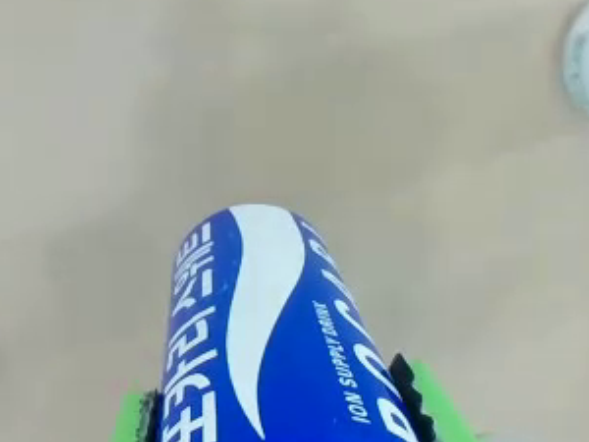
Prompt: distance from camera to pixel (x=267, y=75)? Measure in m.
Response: about 0.253 m

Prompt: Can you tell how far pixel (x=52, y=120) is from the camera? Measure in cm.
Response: about 24.4 cm

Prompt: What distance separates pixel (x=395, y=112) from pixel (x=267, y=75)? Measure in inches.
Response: about 2.0 in

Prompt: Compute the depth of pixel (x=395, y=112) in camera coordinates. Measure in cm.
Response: about 26.7 cm

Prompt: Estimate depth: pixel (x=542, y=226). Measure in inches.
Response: about 11.6 in

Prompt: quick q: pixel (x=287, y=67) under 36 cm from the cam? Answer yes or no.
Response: yes

